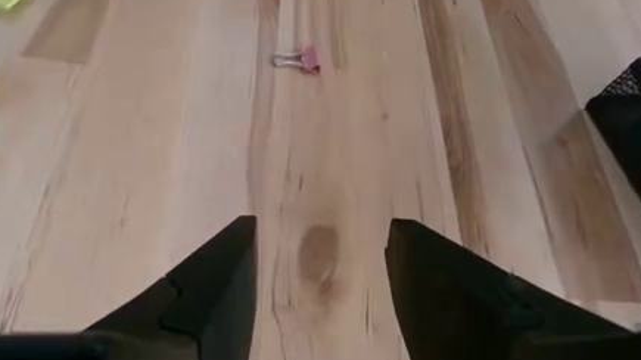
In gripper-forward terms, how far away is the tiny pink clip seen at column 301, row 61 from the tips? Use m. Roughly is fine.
0.16
